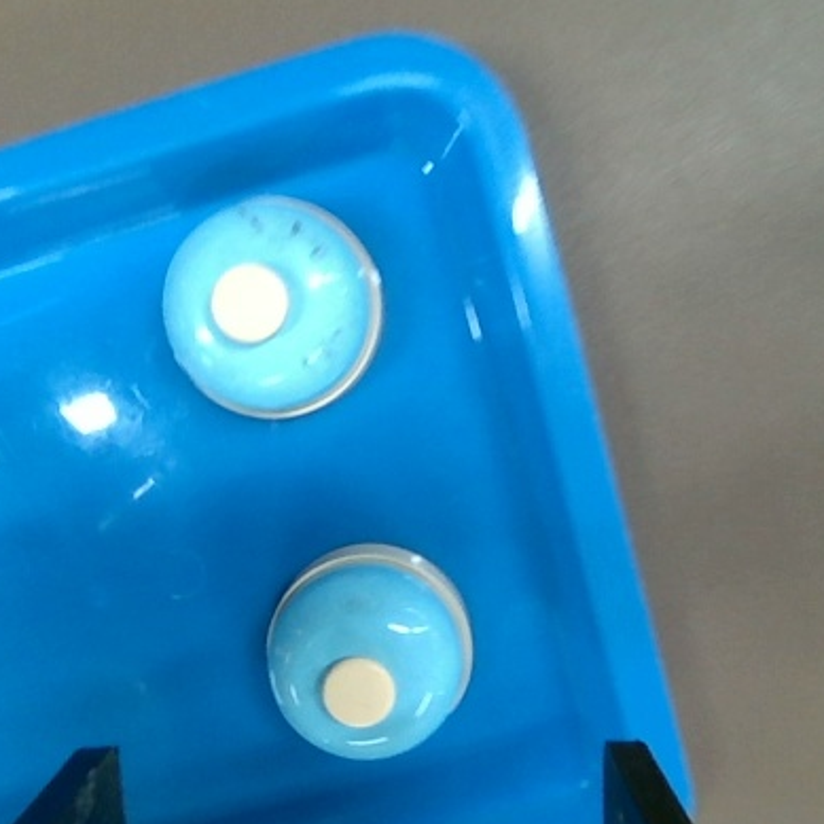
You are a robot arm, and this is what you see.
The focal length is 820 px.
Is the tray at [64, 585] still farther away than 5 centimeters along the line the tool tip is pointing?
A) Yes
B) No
A) Yes
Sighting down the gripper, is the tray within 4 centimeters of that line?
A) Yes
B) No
B) No
